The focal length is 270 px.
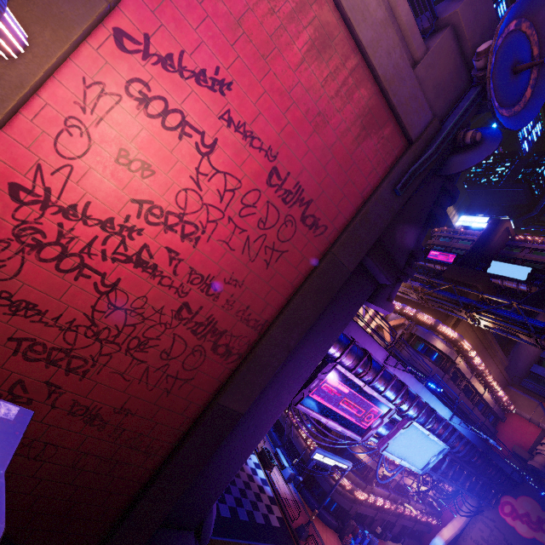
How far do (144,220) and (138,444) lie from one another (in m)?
6.81

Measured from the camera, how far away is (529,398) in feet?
124

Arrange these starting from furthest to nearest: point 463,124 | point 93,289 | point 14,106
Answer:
1. point 463,124
2. point 93,289
3. point 14,106

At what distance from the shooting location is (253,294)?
28.7ft

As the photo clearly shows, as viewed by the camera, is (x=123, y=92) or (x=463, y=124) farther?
(x=463, y=124)

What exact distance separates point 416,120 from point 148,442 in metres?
13.9

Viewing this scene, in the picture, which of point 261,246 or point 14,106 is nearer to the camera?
point 14,106

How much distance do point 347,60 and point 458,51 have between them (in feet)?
18.0

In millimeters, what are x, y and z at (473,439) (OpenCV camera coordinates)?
(17518, 14555, 23703)

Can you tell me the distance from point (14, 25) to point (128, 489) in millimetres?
11667

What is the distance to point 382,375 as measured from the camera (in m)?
16.6

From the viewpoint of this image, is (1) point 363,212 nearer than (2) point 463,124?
Yes

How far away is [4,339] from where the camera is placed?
6.31m

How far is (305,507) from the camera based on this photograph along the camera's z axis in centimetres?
2678

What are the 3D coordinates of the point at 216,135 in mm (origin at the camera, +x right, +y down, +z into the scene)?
(-1462, -3583, 7145)

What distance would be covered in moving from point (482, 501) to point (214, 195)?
44.3m

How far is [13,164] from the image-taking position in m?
5.64

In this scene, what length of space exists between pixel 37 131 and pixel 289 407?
16.7 metres

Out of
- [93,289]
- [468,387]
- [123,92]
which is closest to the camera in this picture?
[123,92]

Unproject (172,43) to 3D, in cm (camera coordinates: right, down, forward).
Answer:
(-230, -527, 626)

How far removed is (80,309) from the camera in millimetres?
6809

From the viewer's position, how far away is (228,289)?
836cm

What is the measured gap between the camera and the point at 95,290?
22.5 feet
